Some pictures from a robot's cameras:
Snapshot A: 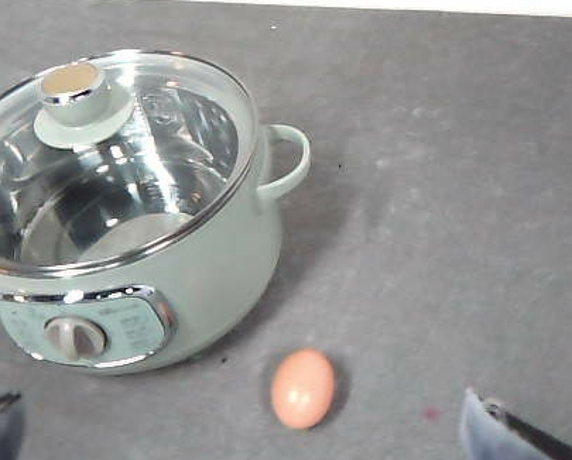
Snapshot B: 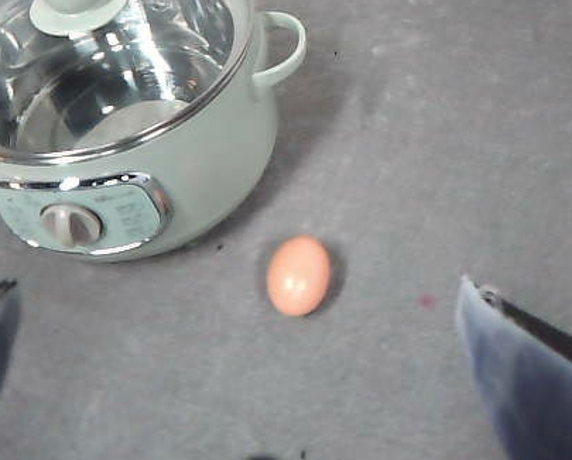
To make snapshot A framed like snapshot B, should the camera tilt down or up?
Down
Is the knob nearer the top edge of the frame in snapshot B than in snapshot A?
Yes
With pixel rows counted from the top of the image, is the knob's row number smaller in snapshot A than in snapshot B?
No
